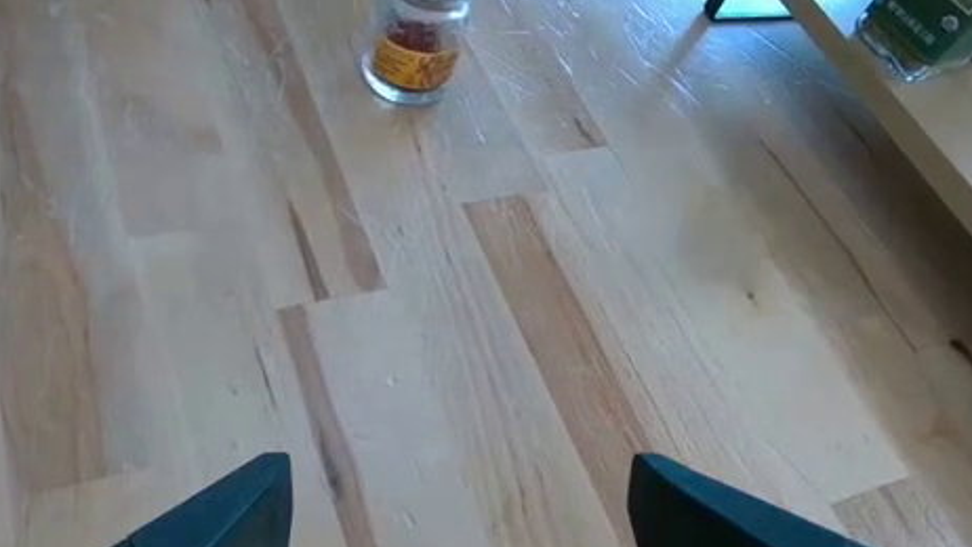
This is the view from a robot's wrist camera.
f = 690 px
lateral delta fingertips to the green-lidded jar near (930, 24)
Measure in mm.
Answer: 224 millimetres to the right.
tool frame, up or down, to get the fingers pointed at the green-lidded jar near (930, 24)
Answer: The gripper should go up.
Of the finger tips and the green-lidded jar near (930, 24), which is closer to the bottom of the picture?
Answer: The finger tips are nearer the bottom of the picture than the green-lidded jar near (930, 24).
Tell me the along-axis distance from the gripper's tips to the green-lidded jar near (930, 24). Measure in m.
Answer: Close to 0.241 metres.
